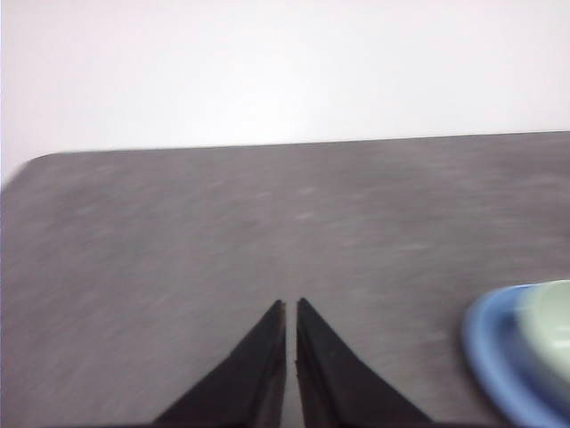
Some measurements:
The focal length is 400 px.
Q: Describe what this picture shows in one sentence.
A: A blurry view of a dark grey-brown surface against a white background, with a blue round dish and a pale green round item partly in view at the right, and dark gripper fingers at the bottom.
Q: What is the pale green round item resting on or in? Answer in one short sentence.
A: It is on or in the blue round dish.
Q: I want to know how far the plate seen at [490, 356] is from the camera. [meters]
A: About 0.326 m.
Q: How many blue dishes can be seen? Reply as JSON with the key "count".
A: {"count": 1}
